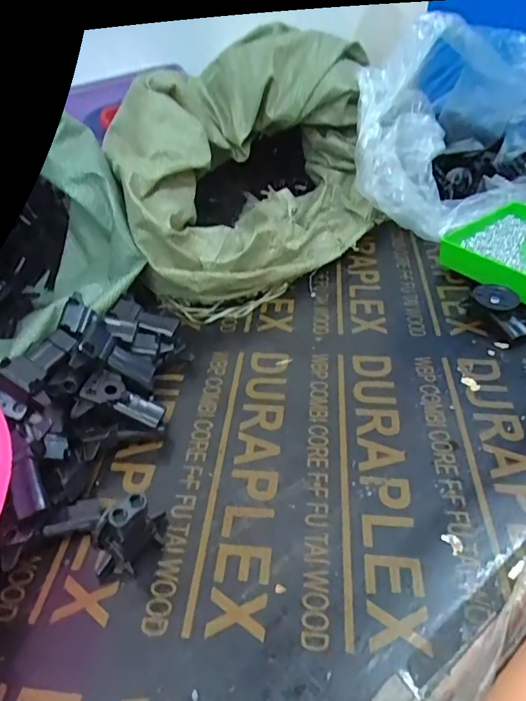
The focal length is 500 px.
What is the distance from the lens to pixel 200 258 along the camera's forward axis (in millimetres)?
519

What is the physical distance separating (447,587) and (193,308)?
1.192ft

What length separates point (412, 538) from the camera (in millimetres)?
346

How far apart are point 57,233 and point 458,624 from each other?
57.9cm

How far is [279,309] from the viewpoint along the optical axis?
0.56 metres

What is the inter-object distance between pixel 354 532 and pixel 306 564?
4.2 centimetres

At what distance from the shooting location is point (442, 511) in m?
0.36

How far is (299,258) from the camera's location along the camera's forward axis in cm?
58.8

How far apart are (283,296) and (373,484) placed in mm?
263

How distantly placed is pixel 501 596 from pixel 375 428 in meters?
0.15

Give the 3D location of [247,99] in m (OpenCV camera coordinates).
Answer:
(-0.020, -0.317, 0.632)

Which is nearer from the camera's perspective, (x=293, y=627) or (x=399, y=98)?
(x=293, y=627)

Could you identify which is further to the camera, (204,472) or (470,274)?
(470,274)

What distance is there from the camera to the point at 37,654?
30.2cm

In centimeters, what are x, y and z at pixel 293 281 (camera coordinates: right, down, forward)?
(3.6, -8.1, 58.3)

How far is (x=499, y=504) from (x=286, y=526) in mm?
155

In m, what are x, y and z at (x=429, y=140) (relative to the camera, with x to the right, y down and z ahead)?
(0.198, -0.249, 0.595)

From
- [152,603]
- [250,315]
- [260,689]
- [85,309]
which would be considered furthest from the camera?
[250,315]

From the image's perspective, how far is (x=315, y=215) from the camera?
0.66m

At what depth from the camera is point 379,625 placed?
30.6 centimetres

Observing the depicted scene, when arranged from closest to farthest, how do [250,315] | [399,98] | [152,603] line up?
[152,603], [250,315], [399,98]

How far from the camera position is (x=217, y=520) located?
363 mm
